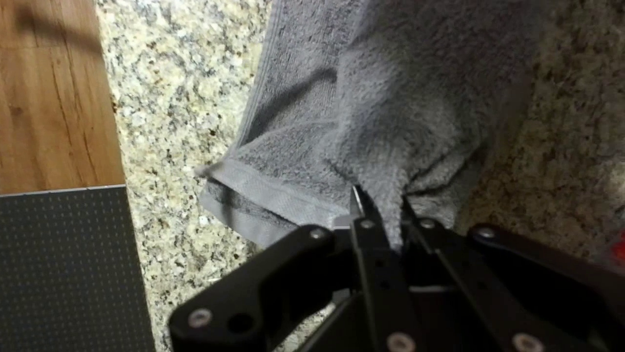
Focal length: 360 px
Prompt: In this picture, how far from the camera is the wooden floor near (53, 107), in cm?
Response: 107.8 cm.

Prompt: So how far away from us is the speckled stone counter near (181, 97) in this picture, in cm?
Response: 31.1 cm.

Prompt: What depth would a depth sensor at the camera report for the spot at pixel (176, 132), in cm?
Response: 31.6 cm.

